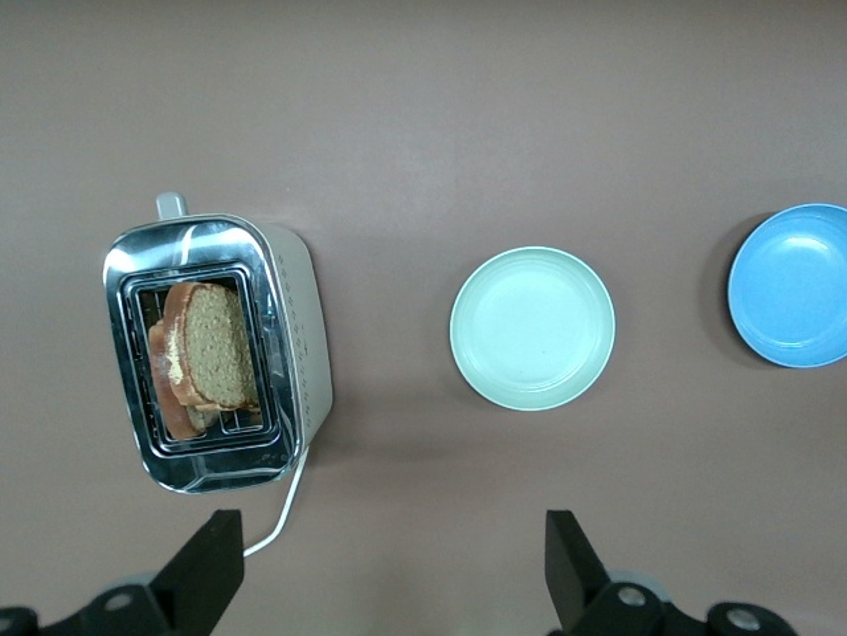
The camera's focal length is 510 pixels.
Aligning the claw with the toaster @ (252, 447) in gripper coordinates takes 150 mm to the left and 76 mm down.
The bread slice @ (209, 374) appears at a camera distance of 421 mm.
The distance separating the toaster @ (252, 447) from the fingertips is 339 mm.
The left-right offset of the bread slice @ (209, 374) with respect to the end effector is 170 mm to the left.
